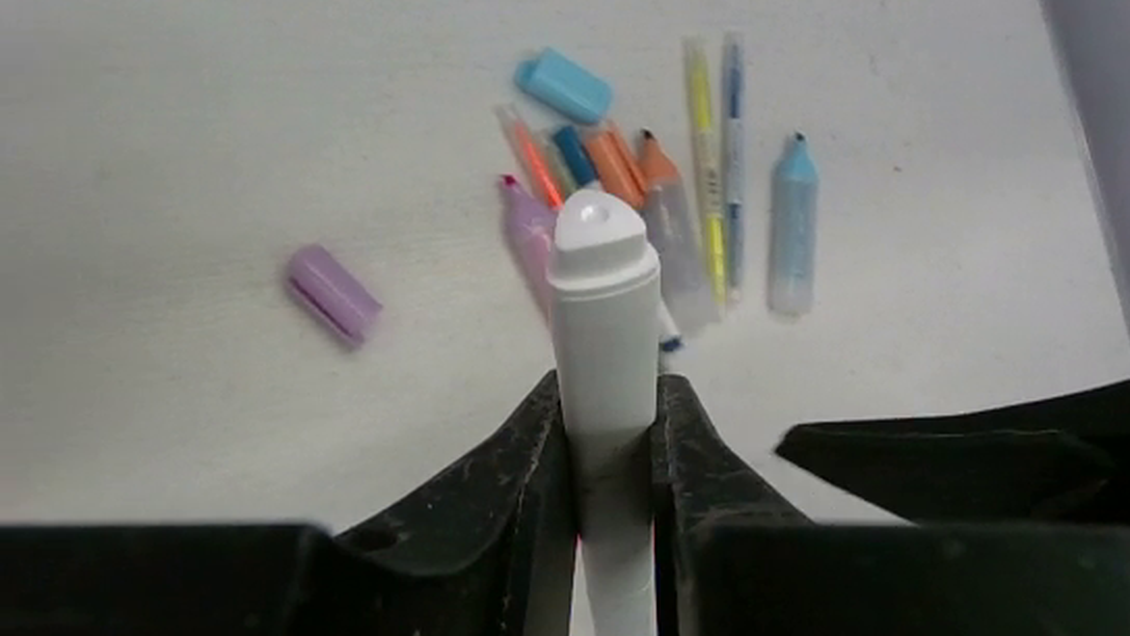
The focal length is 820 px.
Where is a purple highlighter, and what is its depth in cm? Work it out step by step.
Pixel: (320, 283)
Edges: (292, 255), (369, 332)
Apparent size = √((369 - 292)² + (332 - 255)²) = 109 px
Actual size ≈ 4.2 cm
Depth = focal length · actual size / apparent size = 820 · 4.2 / 109 = 31.6 cm
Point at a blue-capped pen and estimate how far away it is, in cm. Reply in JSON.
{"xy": [732, 73], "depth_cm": 45.4}
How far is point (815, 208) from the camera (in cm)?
45.7
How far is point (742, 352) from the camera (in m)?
0.43
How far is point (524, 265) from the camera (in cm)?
38.0
